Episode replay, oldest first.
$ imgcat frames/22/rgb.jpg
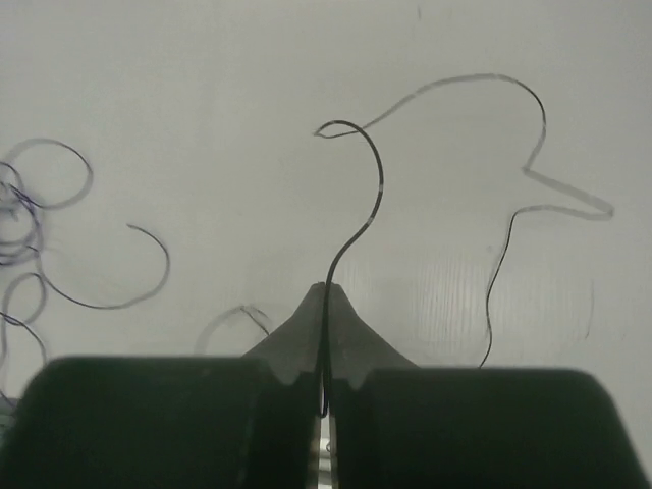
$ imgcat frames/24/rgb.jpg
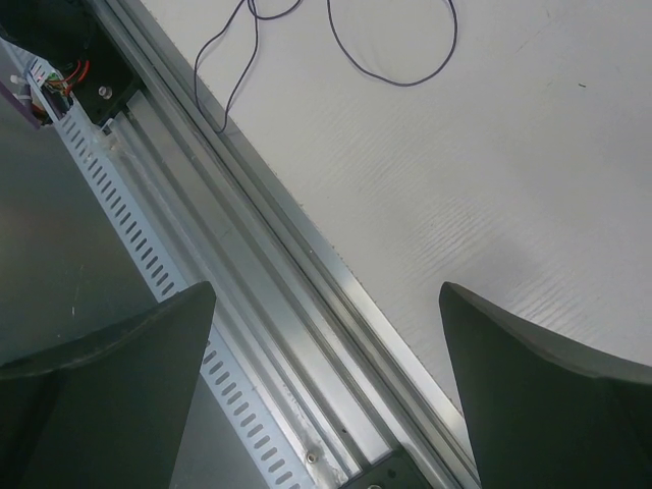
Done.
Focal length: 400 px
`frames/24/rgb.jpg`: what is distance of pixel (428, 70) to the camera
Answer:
30.1 cm.
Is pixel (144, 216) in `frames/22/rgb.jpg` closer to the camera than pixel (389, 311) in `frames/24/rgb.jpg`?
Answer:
No.
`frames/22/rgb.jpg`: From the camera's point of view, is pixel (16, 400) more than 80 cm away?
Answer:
No.
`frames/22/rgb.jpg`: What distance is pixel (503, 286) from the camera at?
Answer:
37.5 cm.
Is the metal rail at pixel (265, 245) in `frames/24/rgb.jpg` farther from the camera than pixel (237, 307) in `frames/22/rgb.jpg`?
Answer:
No.
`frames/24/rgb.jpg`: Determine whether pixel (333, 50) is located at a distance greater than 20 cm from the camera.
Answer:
Yes.
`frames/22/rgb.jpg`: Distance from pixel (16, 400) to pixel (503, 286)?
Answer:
51.3 cm.
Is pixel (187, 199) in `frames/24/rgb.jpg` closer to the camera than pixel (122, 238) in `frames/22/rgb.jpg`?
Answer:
Yes.
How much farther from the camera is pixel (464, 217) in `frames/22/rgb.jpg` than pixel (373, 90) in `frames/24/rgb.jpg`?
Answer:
7.4 cm.
